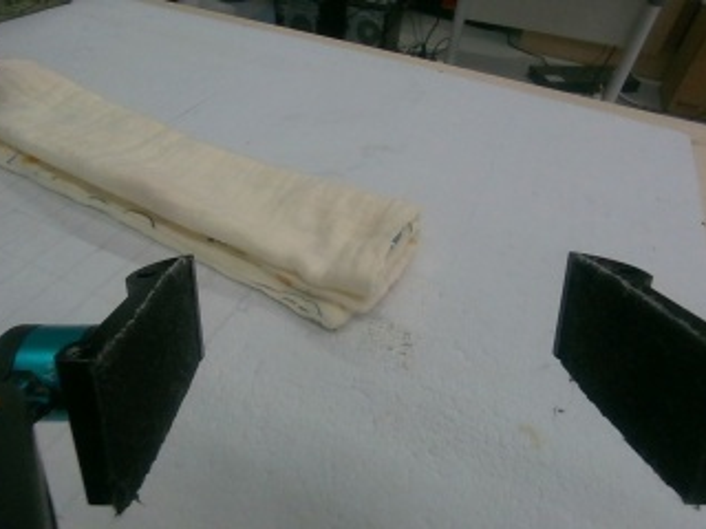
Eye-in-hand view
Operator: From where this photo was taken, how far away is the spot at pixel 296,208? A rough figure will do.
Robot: 23 cm.
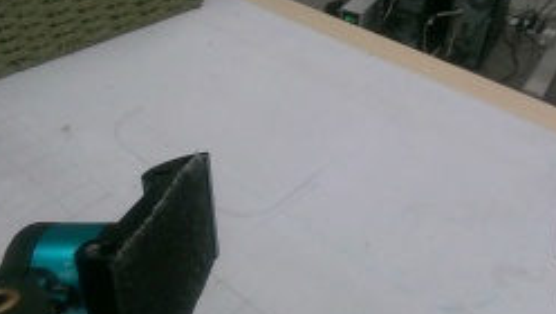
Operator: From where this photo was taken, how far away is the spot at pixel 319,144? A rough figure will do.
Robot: 35 cm.
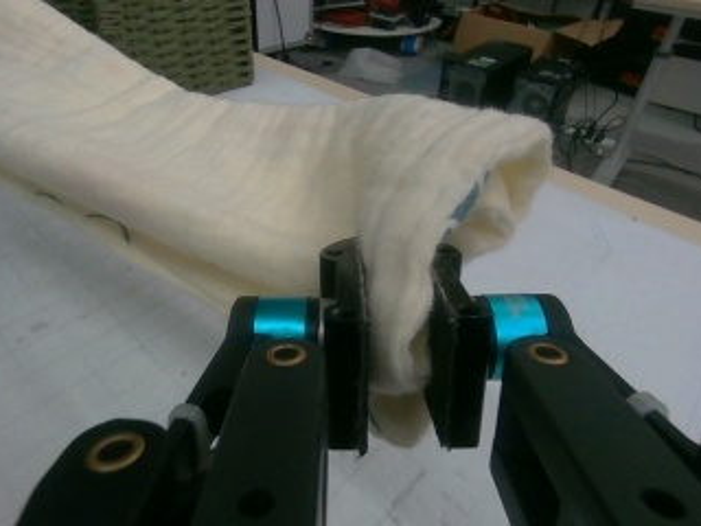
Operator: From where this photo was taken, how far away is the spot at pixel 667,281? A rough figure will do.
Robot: 30 cm.
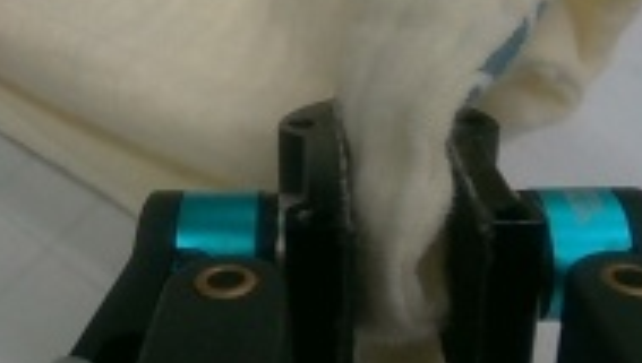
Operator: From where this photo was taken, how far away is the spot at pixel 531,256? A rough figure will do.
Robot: 8 cm.
